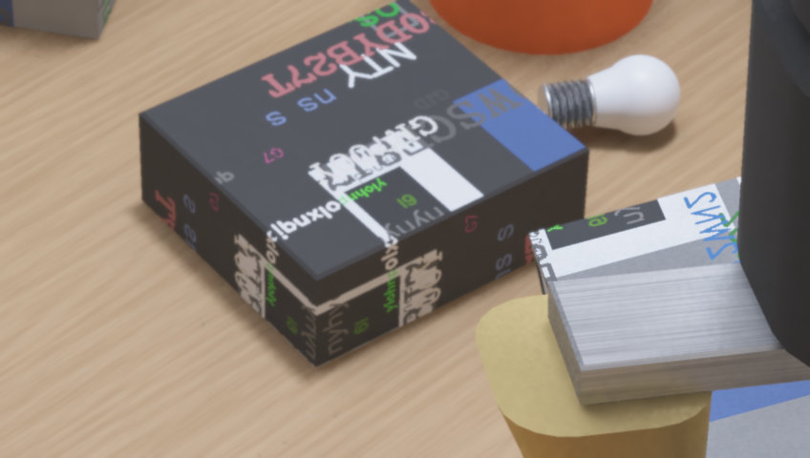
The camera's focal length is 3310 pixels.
Input: From this vantage point, how far off is point x=299, y=170? No need to be exact.
Output: 76 centimetres.
Input: From this vantage point, how far off is the box at pixel x=359, y=177? No need to be exact.
Output: 76 centimetres.
Input: From this vantage point, how far off is the bulb at pixel x=616, y=97? No need to be exact.
Output: 80 centimetres.
Input: From this vantage point, how far off is point x=418, y=214? No need to be exact.
Output: 75 centimetres.
Input: From this vantage point, how far off is point x=493, y=68? No need to be exact.
Output: 83 centimetres.
Input: From this vantage point, how far off is point x=788, y=131? No need to be exact.
Output: 38 centimetres.
